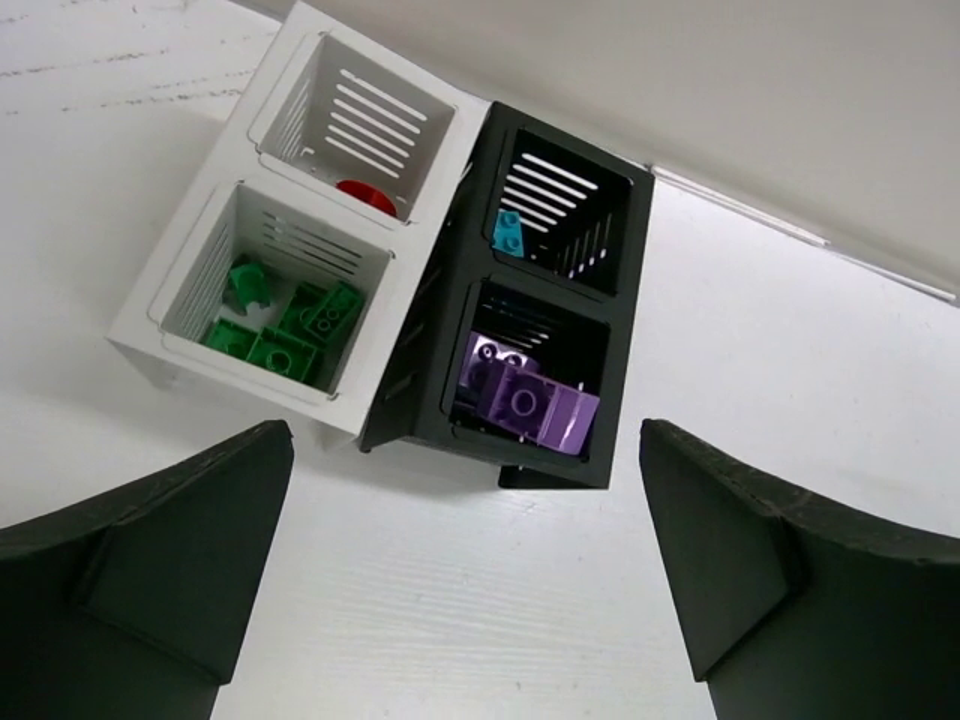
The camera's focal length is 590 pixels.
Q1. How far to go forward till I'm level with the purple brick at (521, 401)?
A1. 9.5 cm

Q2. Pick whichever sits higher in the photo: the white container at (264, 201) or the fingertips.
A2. the white container at (264, 201)

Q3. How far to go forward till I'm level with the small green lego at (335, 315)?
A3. 15.0 cm

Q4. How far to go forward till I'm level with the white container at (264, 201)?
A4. 14.6 cm

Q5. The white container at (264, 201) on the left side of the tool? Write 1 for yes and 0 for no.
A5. 1

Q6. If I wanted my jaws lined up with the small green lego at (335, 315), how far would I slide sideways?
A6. left: 7.7 cm

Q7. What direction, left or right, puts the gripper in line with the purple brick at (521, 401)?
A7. right

